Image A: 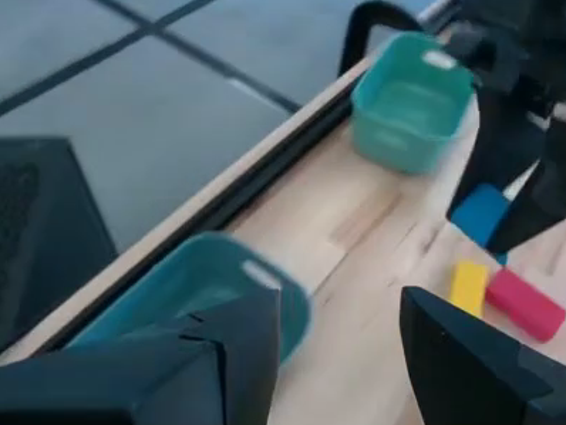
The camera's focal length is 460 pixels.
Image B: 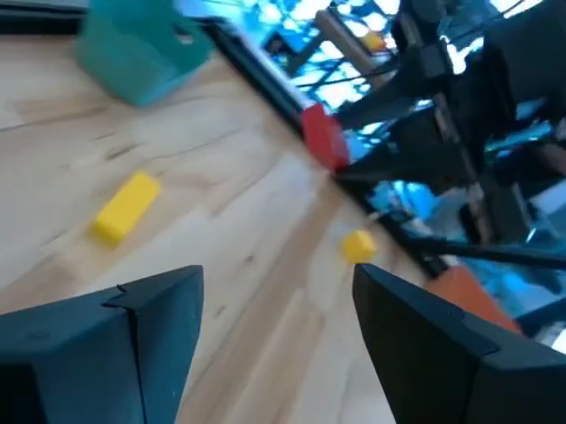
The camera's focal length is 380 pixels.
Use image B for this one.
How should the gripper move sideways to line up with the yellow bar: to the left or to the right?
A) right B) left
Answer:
B
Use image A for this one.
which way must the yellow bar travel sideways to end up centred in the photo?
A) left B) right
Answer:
A
